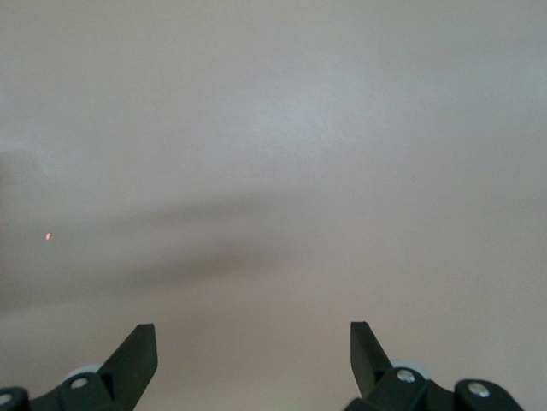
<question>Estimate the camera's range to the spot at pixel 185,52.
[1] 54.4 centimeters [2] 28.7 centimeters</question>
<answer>1</answer>
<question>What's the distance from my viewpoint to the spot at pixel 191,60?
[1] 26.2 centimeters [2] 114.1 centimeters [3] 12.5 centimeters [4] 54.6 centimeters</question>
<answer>4</answer>
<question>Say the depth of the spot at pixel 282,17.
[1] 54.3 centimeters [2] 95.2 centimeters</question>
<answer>1</answer>
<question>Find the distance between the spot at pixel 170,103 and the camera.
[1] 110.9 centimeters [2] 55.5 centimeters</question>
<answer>2</answer>
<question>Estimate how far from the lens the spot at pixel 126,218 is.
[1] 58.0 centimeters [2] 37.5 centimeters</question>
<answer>1</answer>
